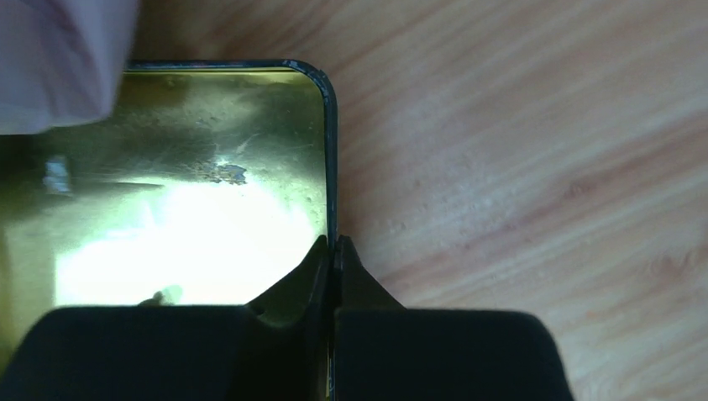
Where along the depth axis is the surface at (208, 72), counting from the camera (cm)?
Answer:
15 centimetres
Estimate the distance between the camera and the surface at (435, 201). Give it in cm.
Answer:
16 centimetres
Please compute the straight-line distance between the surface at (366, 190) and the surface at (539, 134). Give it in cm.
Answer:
8 centimetres
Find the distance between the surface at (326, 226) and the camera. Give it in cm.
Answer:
17 centimetres
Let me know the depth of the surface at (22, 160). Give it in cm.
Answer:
16 centimetres
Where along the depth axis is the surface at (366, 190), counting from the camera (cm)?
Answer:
17 centimetres
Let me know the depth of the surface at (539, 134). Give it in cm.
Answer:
16 centimetres
